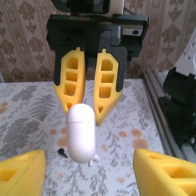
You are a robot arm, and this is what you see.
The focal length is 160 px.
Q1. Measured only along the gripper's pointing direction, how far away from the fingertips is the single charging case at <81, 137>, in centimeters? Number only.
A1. 1.7

